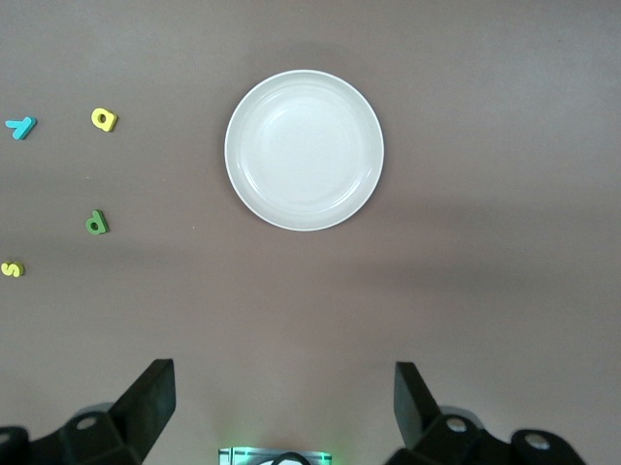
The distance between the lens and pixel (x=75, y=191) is 50 centimetres.
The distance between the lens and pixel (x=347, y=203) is 50 centimetres.
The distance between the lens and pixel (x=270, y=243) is 53 centimetres.
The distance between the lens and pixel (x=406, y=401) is 13 centimetres.
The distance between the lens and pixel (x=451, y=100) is 47 centimetres.
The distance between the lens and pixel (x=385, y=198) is 51 centimetres.
